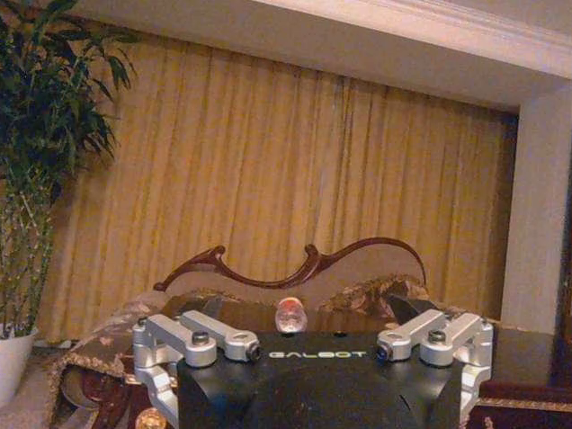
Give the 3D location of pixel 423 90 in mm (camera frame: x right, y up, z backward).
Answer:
(1096, 993, -2829)

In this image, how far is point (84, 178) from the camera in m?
2.471

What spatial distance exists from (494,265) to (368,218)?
1.235 m

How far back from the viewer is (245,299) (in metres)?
1.948

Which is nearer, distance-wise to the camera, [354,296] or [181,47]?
[354,296]

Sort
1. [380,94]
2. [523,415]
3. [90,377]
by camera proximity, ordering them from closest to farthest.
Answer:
[523,415] → [90,377] → [380,94]

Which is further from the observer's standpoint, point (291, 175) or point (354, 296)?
point (291, 175)

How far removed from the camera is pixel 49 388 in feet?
3.465

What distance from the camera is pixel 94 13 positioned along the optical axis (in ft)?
7.803

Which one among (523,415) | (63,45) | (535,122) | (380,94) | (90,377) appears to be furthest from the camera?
(380,94)

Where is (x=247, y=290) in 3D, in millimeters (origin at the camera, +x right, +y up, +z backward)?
(-223, -441, -2061)

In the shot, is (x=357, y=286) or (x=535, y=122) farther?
(x=535, y=122)

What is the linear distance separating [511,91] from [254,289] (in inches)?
92.20

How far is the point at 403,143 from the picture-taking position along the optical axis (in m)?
2.953

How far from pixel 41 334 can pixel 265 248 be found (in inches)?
64.04

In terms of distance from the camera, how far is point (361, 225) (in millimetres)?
2848

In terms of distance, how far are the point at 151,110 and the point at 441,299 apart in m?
2.670

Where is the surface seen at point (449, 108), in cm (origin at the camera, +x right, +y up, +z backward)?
(141.1, 91.8, -305.3)

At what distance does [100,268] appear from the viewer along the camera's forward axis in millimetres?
2474

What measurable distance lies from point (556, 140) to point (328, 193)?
1573 mm

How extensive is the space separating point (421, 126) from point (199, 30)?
6.225 ft

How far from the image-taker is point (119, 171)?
99.36 inches

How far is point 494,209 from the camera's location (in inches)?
120.87
